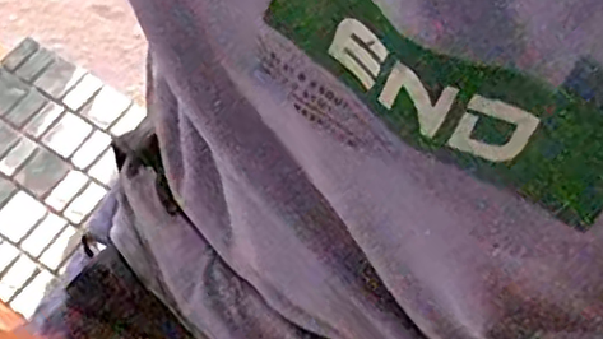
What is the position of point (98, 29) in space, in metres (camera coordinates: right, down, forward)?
(-0.279, -0.192, 1.068)

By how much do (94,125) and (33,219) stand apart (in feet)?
0.485

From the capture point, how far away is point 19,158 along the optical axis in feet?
3.108

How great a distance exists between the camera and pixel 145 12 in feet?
0.951

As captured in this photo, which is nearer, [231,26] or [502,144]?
[502,144]

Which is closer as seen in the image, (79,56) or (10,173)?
(10,173)

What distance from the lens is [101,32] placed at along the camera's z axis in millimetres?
1064

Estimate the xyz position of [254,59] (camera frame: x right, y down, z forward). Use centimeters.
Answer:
(-1.5, -3.6, 25.7)

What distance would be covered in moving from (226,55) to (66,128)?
2.490ft

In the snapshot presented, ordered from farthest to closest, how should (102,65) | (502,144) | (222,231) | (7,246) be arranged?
(102,65) > (7,246) > (222,231) > (502,144)

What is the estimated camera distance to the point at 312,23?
22.9cm

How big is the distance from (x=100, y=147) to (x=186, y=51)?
71.7cm

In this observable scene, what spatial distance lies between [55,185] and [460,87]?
2.612 feet

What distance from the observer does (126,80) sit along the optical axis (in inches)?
40.29

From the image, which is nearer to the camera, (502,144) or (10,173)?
(502,144)

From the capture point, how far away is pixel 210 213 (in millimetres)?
387

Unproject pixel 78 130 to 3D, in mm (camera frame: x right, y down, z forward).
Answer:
(-281, -49, 980)

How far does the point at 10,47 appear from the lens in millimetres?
1042

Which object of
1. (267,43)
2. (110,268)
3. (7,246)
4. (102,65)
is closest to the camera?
(267,43)

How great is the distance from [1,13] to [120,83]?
0.706 ft

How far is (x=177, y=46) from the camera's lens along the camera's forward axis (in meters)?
0.287

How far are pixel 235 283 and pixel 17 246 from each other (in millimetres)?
559

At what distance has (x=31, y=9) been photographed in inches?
42.80
